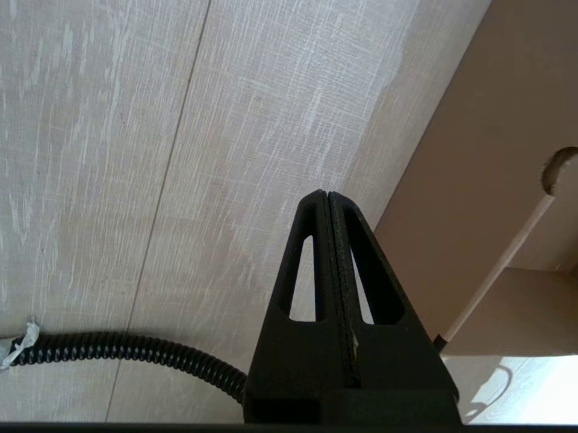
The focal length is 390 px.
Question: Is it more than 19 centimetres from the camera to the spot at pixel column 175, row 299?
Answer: Yep.

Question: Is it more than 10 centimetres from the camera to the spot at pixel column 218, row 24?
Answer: Yep.

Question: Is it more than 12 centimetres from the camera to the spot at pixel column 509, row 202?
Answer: Yep.

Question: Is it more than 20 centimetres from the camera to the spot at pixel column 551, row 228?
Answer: Yep.

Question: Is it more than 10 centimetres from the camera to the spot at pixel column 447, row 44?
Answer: Yep.

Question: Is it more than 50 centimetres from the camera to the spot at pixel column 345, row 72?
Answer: Nope.

